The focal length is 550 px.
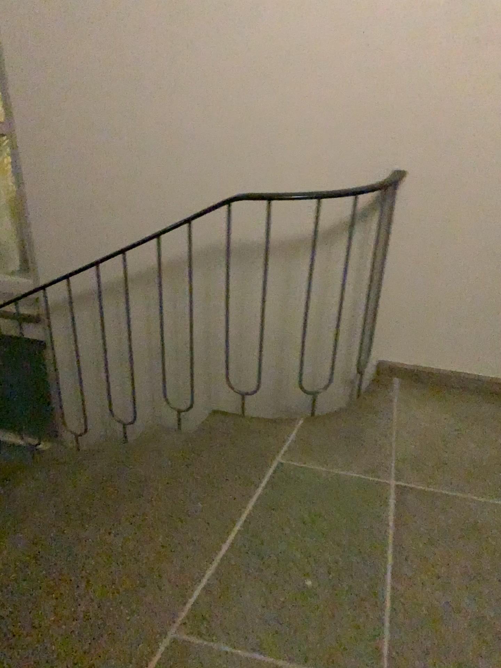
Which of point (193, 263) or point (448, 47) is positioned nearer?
point (448, 47)

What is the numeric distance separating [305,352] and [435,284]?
0.61 metres

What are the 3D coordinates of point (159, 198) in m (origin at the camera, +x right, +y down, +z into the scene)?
(-0.40, -0.57, 2.45)

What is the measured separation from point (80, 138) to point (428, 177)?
1478 mm

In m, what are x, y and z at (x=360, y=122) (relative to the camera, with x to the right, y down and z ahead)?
(0.42, -0.77, 2.08)

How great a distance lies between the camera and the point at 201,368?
2.58m

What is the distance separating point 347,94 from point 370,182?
1.12ft

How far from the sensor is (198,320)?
253 cm

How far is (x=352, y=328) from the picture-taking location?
7.89 feet

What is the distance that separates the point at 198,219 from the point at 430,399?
4.14 ft

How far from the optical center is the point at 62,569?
1721mm

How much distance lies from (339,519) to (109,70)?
76.0 inches

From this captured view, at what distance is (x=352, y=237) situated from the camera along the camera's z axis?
7.52ft

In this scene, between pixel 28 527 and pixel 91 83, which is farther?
pixel 91 83

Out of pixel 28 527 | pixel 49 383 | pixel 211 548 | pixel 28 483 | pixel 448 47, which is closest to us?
pixel 211 548

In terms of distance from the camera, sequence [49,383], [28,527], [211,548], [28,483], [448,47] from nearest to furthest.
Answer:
1. [211,548]
2. [448,47]
3. [28,527]
4. [28,483]
5. [49,383]

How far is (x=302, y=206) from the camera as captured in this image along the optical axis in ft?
7.58

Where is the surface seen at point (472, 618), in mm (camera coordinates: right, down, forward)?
(598, 782, 1483)

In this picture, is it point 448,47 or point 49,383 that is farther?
point 49,383

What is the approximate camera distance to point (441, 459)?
204 centimetres

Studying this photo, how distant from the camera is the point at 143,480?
2025 millimetres

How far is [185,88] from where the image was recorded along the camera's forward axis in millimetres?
2197

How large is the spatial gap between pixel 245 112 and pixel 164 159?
411 mm
